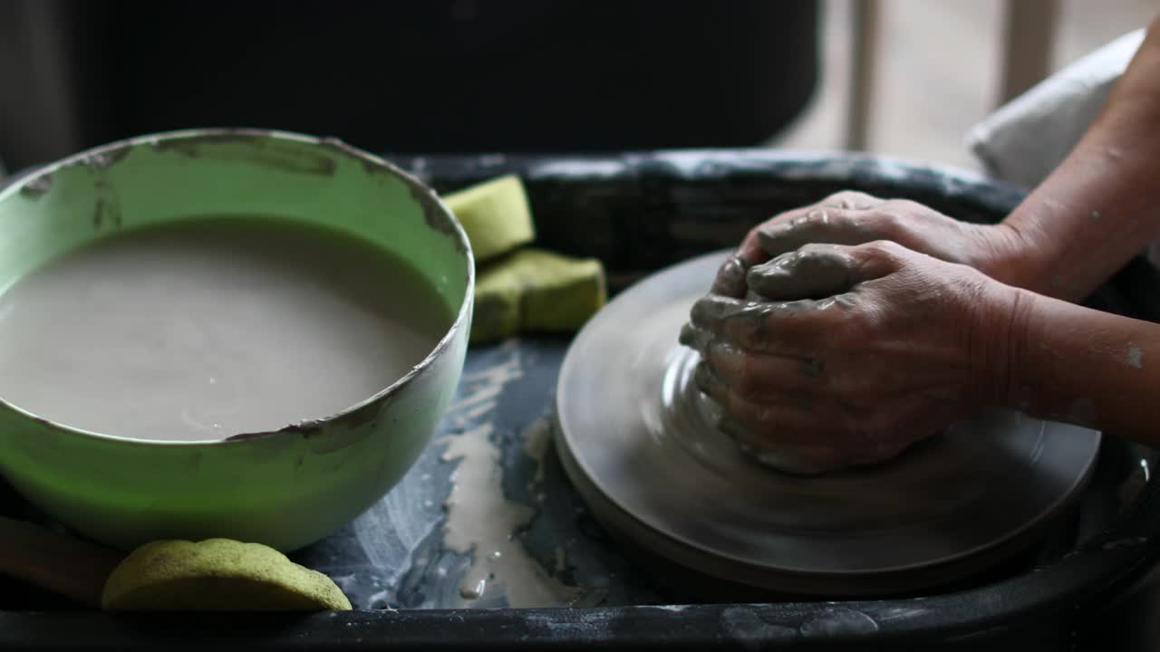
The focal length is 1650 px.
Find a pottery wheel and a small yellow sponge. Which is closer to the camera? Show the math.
Pottery wheel: pixel (783, 512), depth ≈ 79.0 cm
Small yellow sponge: pixel (217, 580), depth ≈ 68.0 cm
Comparison: 68.0 < 79.0
Closer to the camera: small yellow sponge
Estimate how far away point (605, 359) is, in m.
0.901
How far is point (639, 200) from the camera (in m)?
0.989
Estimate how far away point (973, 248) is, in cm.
81.4
